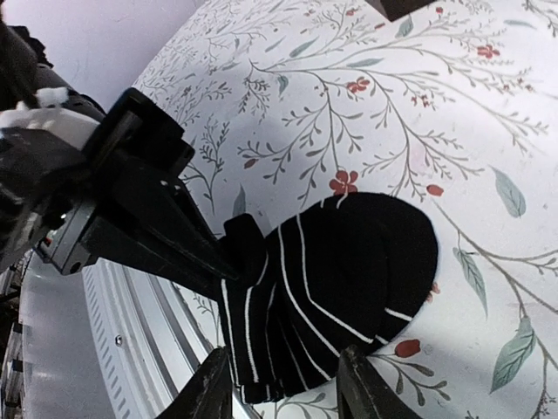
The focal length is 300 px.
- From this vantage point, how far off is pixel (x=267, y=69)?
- 252 millimeters.
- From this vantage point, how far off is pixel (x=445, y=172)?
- 123 millimeters.
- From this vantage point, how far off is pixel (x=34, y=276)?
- 527 millimeters.
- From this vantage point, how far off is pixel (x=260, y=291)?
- 132 millimeters.
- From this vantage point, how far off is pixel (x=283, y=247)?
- 150 millimeters.
